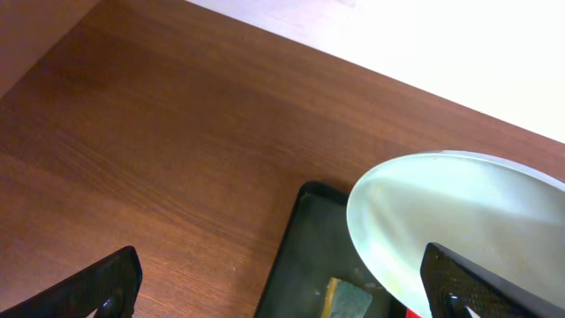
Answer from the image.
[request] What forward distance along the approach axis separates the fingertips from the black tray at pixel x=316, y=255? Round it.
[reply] roughly 10 in
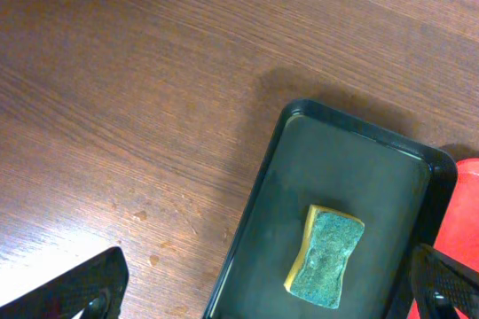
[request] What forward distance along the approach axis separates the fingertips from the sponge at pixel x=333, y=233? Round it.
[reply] roughly 6 in
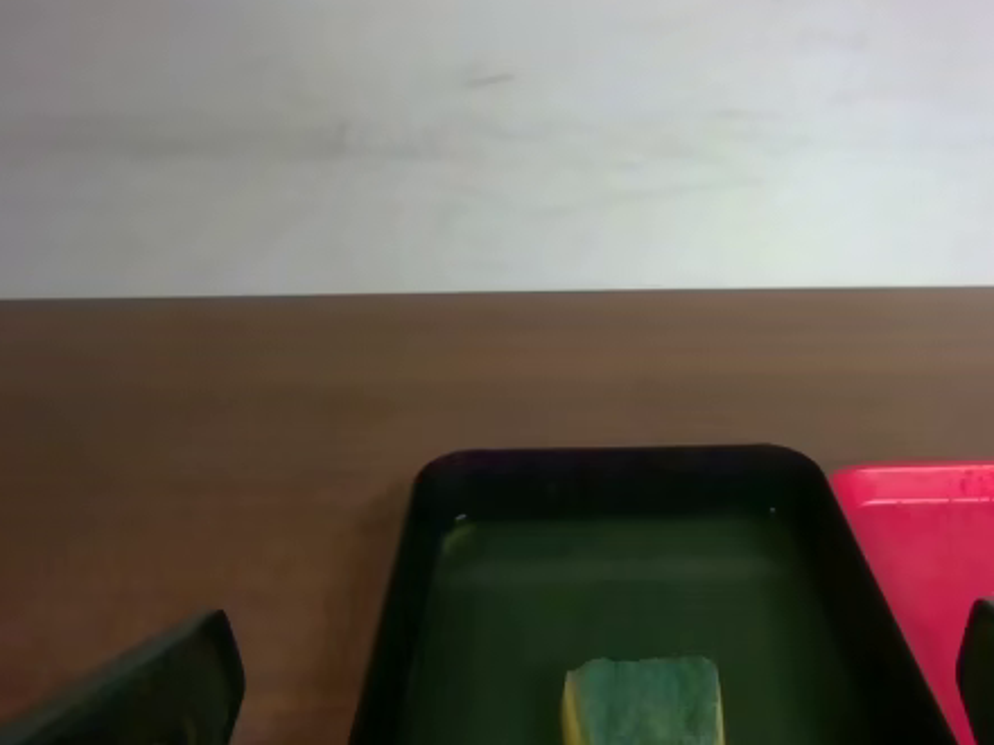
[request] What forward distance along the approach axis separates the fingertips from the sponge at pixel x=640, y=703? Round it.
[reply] roughly 4 in
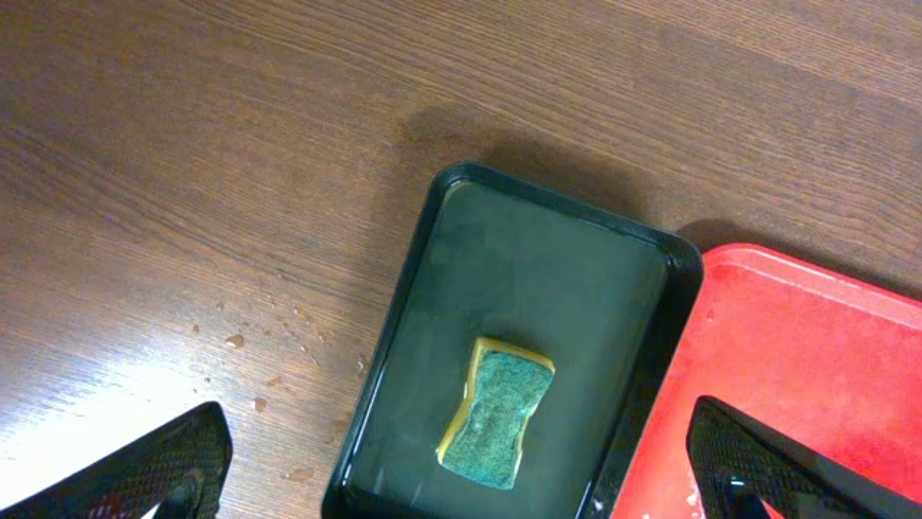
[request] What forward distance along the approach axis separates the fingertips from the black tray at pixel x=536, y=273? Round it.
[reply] roughly 9 in
